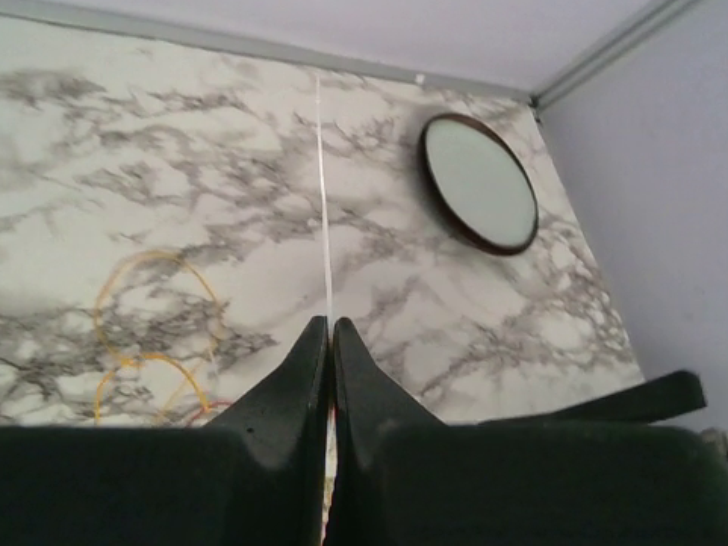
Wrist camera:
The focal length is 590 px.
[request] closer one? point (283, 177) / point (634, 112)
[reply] point (283, 177)
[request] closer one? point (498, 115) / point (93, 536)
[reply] point (93, 536)
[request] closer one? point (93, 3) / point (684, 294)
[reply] point (93, 3)
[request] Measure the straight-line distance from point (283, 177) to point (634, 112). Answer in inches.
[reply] 23.6
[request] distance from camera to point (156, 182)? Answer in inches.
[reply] 20.3
